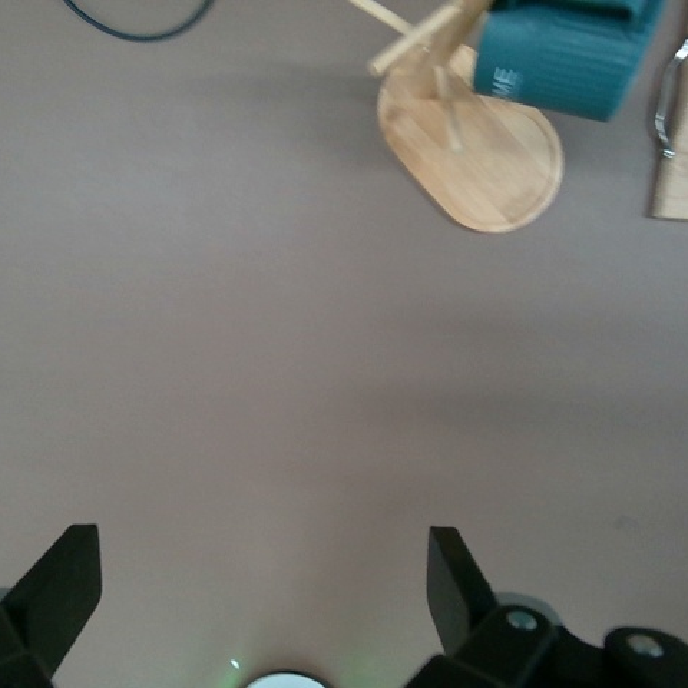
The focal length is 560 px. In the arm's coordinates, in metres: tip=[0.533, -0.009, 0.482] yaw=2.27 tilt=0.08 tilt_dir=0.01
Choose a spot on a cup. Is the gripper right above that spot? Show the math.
Cup: at (568, 59)
Where the gripper would land: (311, 340)
Offset right in the picture ≈ 0.176 m
Offset up in the picture ≈ 0.214 m
Picture right, in the arm's axes = (cos(yaw), sin(yaw)) = (cos(2.27), sin(2.27)) = (-0.644, 0.765)
Picture up, in the arm's axes = (-sin(yaw), cos(yaw)) = (-0.765, -0.644)
Move = offset right × picture right + offset up × picture up = 0.176 × (-0.644, 0.765) + 0.214 × (-0.765, -0.644) = (-0.277, -0.003) m
Goal = tip + move = (0.533, -0.009) + (-0.277, -0.003) = (0.256, -0.012) m
Length of the move = √((-0.277)² + (-0.003)²) = 0.277 m
Lined up (within 0.02 m)? 0.277 ≥ 0.02, so no
